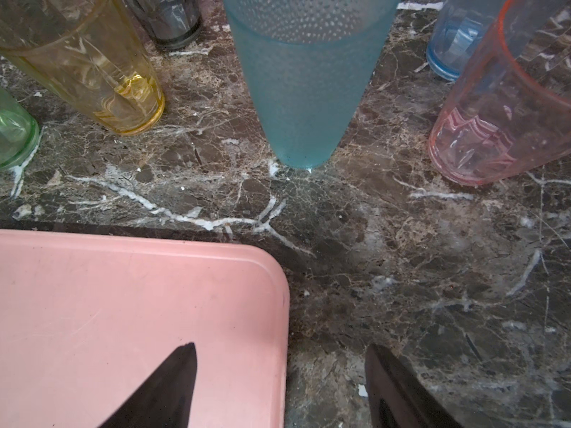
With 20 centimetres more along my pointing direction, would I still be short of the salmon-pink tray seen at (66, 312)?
No.

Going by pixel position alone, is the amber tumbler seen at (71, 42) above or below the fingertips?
Above.

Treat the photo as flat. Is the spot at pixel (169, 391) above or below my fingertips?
Below.

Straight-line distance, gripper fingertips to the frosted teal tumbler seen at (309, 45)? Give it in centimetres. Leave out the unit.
11.5

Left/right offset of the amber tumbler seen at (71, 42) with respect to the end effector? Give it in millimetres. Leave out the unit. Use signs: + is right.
-120

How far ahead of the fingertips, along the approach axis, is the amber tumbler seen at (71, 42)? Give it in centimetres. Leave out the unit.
11.2

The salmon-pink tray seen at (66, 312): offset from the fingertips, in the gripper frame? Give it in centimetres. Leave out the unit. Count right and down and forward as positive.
[-16.1, 5.4, 7.5]

